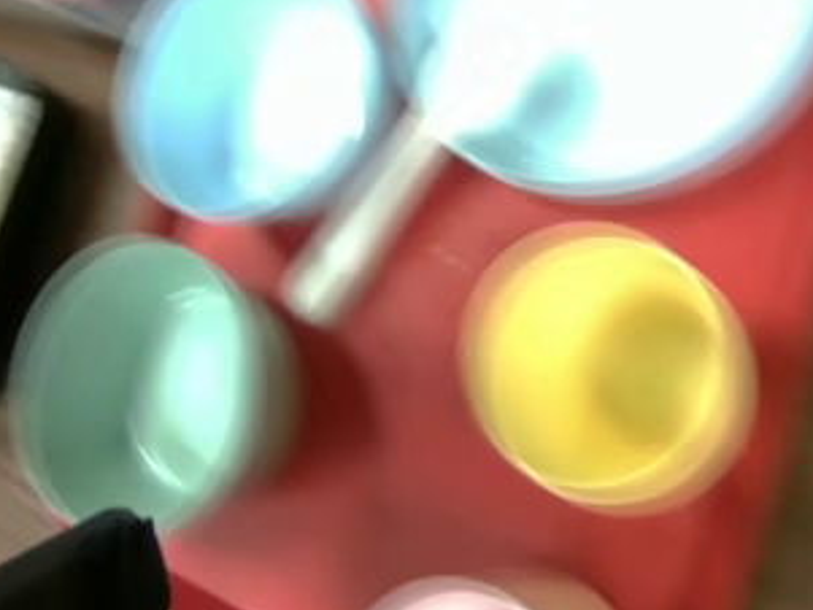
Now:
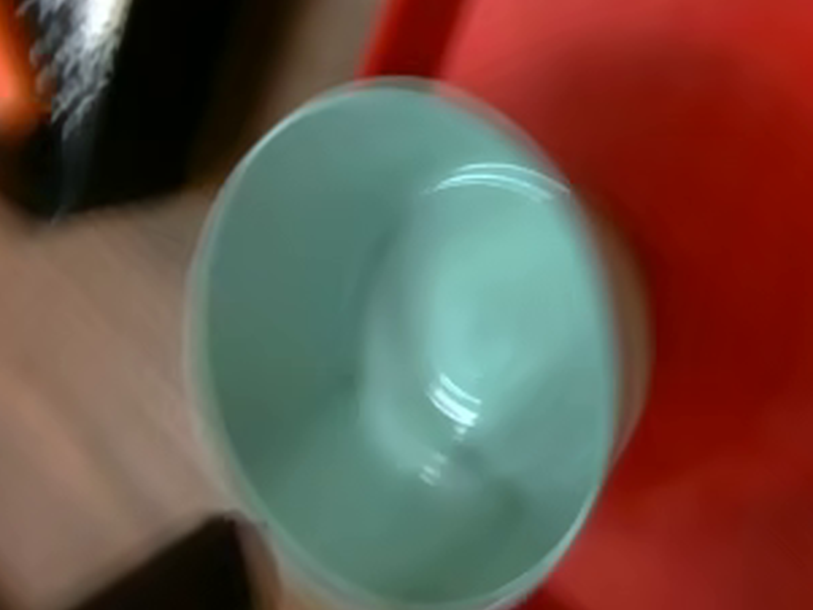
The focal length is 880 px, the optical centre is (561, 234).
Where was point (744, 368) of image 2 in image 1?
[321, 427]
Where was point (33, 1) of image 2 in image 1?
out of view
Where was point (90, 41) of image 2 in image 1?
out of view
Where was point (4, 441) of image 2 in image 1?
out of view
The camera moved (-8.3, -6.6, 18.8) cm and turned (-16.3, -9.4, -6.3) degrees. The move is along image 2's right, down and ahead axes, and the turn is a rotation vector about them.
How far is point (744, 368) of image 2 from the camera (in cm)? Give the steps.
Same point in image 1: (321, 427)
Lens distortion: small
With the camera's turn undone = (321, 427) rotated by (16.3, 9.4, 6.3) degrees = (469, 153)
Shift in x = 469 − 744 = -275 px
Pixels from centre = 469 − 561 = -92 px
Depth = (focal length × move right − pixels from centre × move ahead) ÷ shift = (880 × (-8.3) − (-92) × 18.8) ÷ (-275) = (-7304 − (-1729.6)) ÷ (-275) = -5574.4 ÷ (-275) = 20.3 cm
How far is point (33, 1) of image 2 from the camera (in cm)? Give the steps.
Same point in image 1: out of view, so can't triangulate
Estimated depth ≈ 31.1 cm
